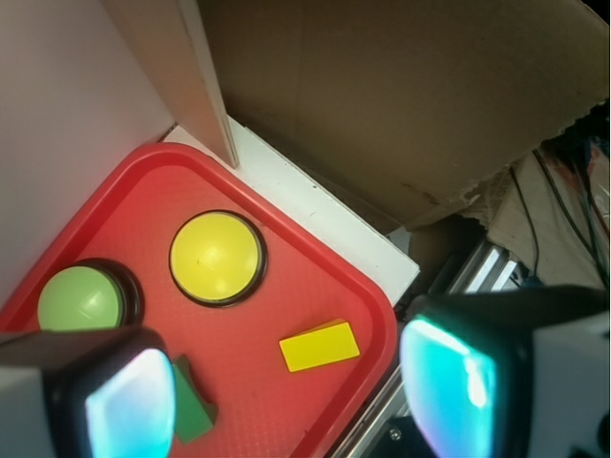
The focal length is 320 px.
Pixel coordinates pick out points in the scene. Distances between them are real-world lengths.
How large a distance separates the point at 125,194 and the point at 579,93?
1.108ft

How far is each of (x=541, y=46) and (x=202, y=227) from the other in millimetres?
245

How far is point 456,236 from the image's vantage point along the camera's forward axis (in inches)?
13.76

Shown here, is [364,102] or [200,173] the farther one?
[200,173]

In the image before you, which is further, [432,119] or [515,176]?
[515,176]

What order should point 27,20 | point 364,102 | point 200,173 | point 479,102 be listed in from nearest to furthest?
point 27,20
point 479,102
point 364,102
point 200,173

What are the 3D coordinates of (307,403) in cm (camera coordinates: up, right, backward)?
(-15.3, 1.6, -27.9)

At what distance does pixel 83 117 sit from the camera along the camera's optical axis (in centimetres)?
22.1

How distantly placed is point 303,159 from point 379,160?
0.102 m

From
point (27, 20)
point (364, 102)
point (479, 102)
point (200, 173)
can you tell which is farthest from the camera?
point (200, 173)

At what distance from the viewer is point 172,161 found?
294mm

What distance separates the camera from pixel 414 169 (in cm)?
28.6

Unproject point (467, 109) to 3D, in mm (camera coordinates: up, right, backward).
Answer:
(81, 115, -198)

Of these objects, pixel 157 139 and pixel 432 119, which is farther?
pixel 157 139

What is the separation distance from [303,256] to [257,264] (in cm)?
5.4

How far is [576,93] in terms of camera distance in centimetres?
14.6

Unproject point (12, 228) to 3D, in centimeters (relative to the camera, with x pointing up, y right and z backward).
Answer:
(0.4, -20.9, -22.0)

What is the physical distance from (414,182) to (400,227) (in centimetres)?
11.3

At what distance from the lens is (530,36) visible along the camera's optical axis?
0.449 feet

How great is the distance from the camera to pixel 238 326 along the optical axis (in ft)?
0.927

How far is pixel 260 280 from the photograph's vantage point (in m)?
0.276

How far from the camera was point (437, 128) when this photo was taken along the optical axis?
0.227 meters

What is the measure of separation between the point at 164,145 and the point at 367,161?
7.70 inches
